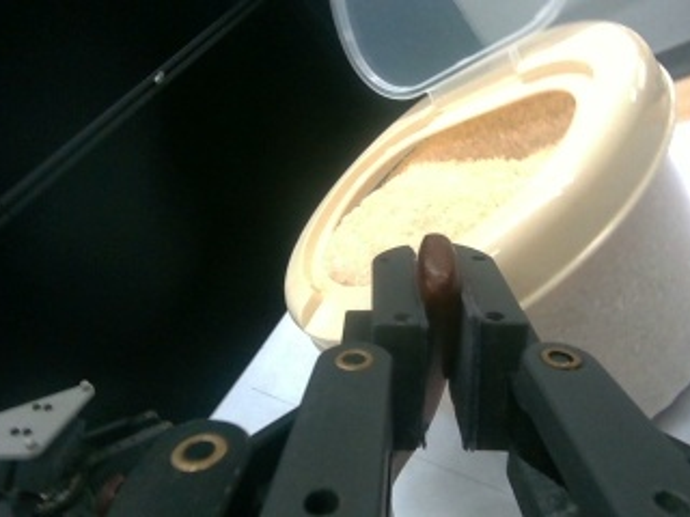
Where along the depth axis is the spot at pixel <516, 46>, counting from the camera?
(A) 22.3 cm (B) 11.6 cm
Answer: A
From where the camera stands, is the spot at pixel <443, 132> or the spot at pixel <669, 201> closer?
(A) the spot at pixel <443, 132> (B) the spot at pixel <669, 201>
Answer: B
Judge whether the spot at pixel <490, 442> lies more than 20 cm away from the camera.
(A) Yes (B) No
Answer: B
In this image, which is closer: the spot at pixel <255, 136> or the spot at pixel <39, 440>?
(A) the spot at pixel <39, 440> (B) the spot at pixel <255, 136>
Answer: A
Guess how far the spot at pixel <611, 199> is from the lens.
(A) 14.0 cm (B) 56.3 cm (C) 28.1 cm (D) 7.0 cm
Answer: A
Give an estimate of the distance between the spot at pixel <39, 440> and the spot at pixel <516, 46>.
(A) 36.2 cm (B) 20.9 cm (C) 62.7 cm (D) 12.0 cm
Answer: A
